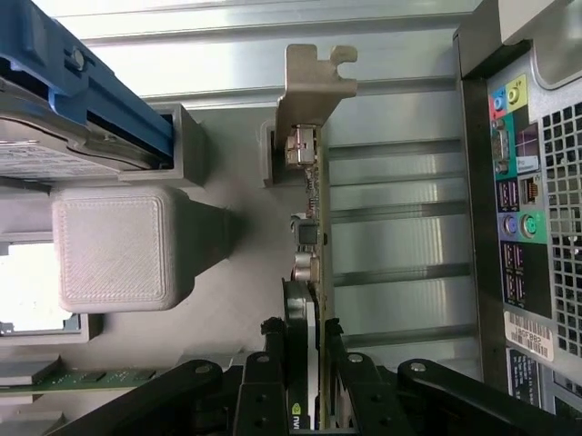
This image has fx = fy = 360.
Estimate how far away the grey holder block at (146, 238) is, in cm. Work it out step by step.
True size ~ 2.8 cm
Edge pixels: (144, 186), (149, 311)
Size in pixels = sqrt((149 - 144)**2 + (311 - 186)**2) = 125 px
Depth = focal length * true size / size in pixels = 360 * 2.8 / 125 = 8.1 cm
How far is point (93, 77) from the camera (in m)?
0.103
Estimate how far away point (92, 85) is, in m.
0.104
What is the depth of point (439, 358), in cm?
22.6
